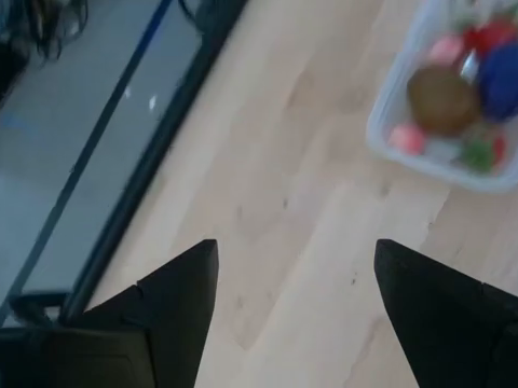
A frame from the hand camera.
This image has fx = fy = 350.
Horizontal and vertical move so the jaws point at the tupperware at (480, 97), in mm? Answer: 168 millimeters right and 35 millimeters up
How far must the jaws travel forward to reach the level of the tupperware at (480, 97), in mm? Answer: 205 millimeters
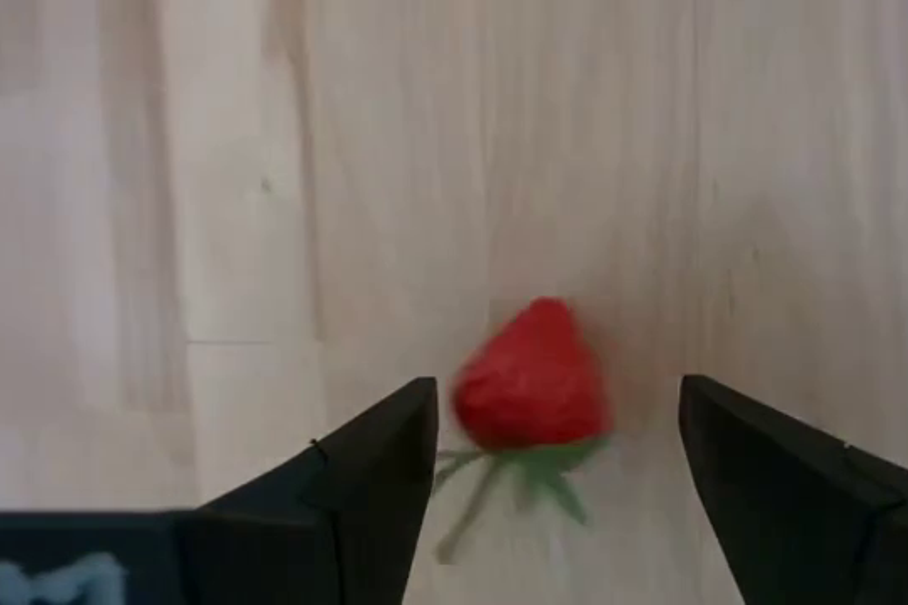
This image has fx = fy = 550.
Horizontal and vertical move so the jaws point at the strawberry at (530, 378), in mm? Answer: 6 millimeters left and 4 millimeters up
